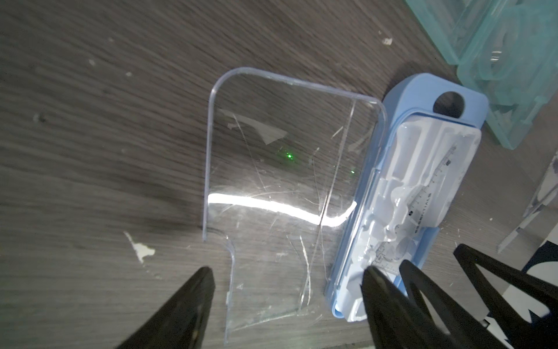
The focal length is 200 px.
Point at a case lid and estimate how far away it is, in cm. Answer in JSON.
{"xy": [295, 135], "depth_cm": 11.4}
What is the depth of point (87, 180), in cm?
8.4
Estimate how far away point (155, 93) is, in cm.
8.3
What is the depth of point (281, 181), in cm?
12.2
